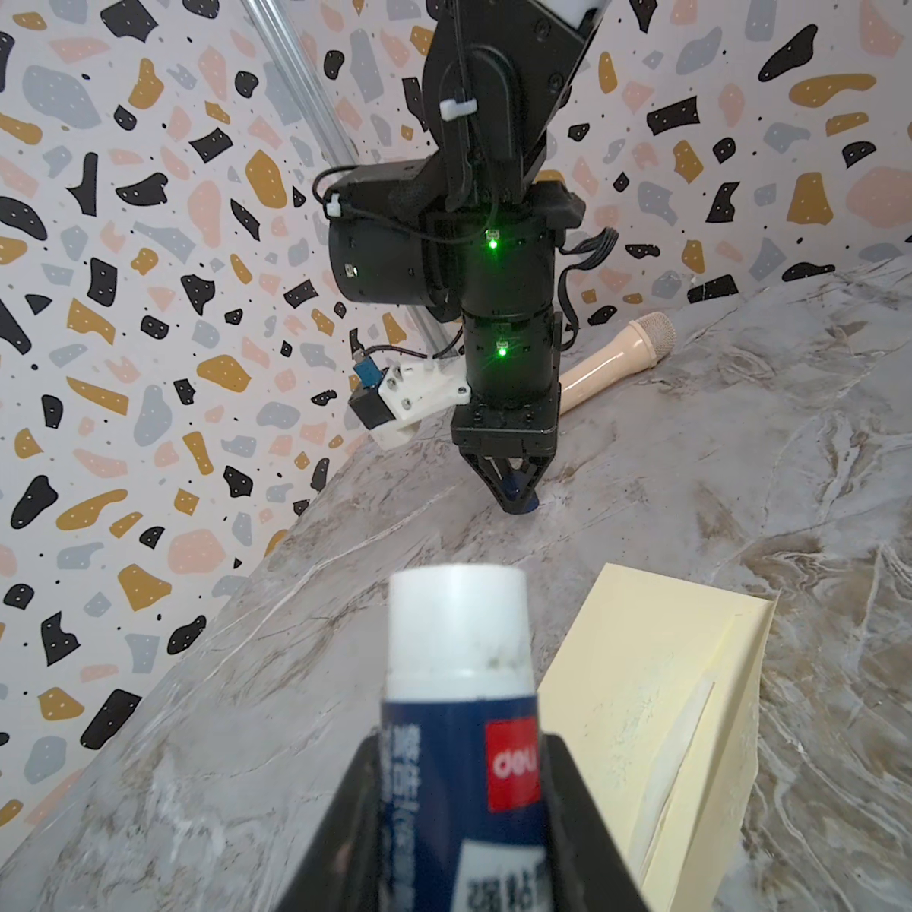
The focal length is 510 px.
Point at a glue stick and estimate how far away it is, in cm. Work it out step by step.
Location: (462, 828)
Edge pixels: (380, 739), (538, 737)
Size in the image = √((538 − 380)² + (739 − 737)²) = 158 px
Real size ≈ 2.2 cm
Distance = focal length × real size ÷ size in the image = 510 × 2.2 ÷ 158 = 7.1 cm
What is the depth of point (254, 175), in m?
0.662
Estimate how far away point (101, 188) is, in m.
0.539
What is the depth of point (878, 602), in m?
0.271
